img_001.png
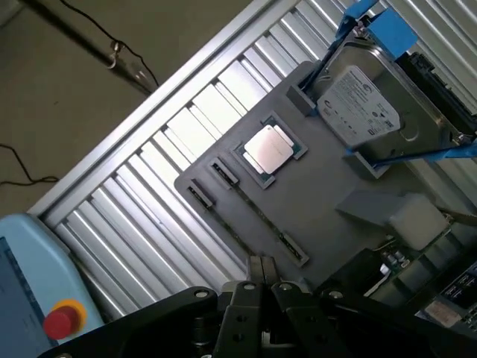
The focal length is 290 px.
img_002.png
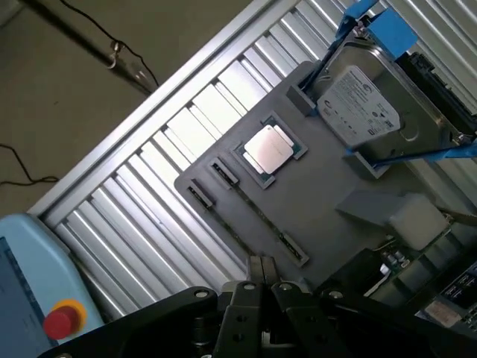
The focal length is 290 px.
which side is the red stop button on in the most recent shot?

left

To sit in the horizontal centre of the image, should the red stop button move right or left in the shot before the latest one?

right

